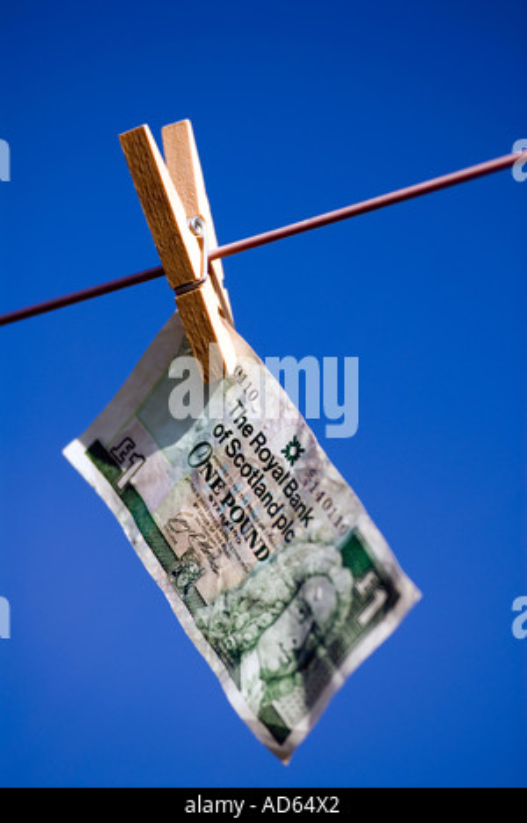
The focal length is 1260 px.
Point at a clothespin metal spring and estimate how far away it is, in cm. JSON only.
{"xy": [202, 238], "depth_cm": 38.9}
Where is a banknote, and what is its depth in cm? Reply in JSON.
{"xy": [245, 533], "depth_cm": 38.2}
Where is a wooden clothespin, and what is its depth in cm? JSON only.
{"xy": [185, 238], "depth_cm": 37.9}
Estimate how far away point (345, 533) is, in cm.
36.3
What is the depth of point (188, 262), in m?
0.38
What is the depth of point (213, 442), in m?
0.39
